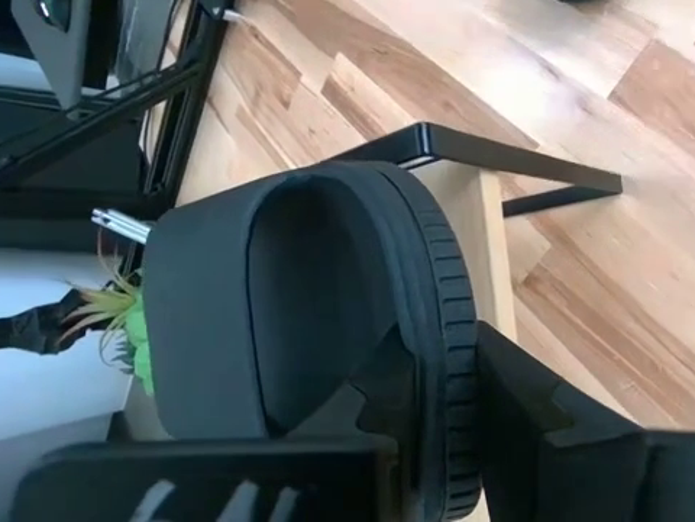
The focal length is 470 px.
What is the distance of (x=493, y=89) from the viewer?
0.32 m

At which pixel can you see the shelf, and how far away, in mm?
[494, 239], 157 mm

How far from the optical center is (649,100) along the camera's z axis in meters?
0.25

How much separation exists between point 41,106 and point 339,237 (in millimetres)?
3704

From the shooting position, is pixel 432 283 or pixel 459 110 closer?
pixel 432 283

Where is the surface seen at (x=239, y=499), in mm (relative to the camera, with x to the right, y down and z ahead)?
(-8, 18, 37)

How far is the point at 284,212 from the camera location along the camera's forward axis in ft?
0.43

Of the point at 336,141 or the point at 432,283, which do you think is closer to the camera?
the point at 432,283

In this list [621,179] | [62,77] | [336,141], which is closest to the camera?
[621,179]

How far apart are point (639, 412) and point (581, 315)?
0.07 meters

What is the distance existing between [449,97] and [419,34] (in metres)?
0.06

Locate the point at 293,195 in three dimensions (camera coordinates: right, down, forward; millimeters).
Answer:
(-14, -17, 127)

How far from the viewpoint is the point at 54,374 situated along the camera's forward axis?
348.2cm

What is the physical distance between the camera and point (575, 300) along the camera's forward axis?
28.5 centimetres

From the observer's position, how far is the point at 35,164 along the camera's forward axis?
608 mm

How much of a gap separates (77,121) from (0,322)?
0.35 metres

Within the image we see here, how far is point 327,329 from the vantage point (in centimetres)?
13.1

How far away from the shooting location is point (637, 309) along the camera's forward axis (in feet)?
0.84
